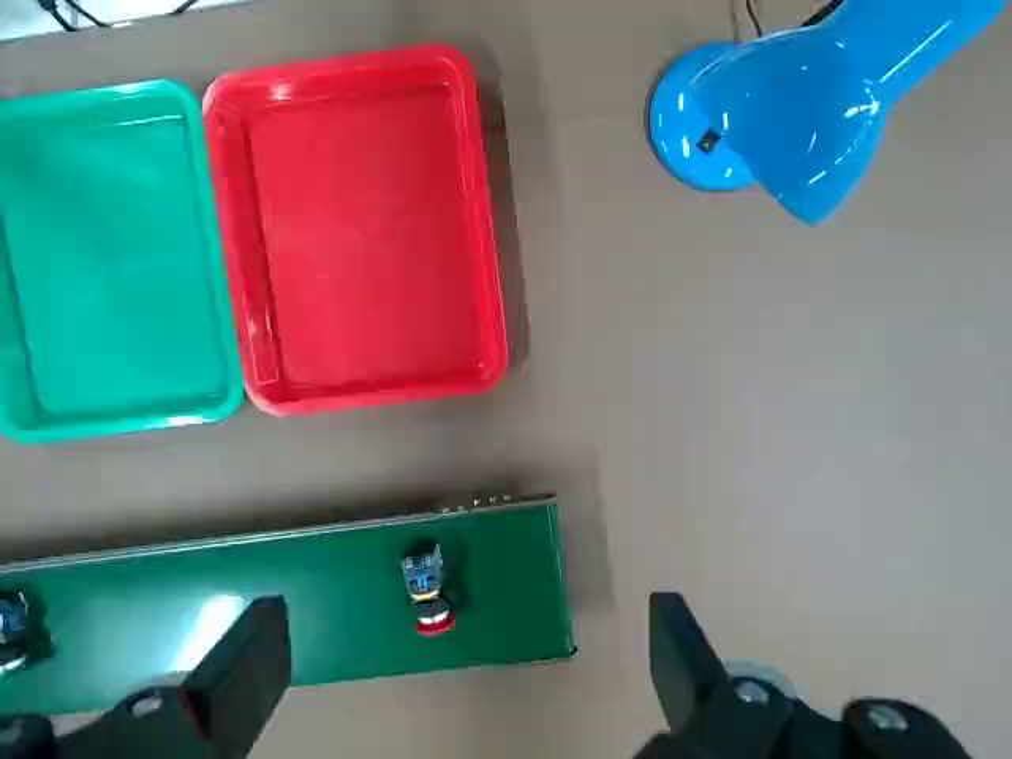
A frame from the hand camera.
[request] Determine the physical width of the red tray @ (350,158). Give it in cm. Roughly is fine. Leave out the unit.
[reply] 26
